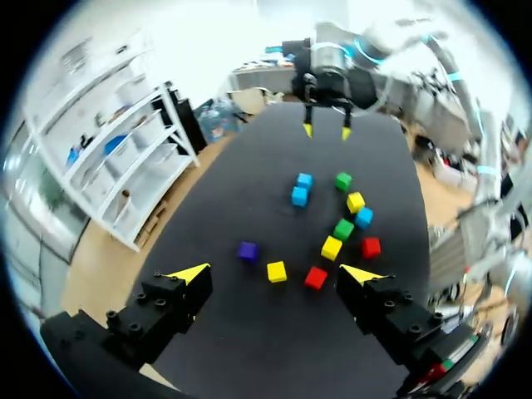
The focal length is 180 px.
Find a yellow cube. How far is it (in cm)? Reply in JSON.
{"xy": [331, 247], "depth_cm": 30.9}
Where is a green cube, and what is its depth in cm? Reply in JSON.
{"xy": [344, 228], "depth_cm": 32.8}
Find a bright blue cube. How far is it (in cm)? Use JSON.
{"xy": [364, 215], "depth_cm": 33.5}
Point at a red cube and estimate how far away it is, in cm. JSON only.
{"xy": [314, 280], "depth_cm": 27.5}
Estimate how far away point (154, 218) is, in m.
1.39
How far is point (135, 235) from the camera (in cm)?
119.4
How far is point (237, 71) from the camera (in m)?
2.29
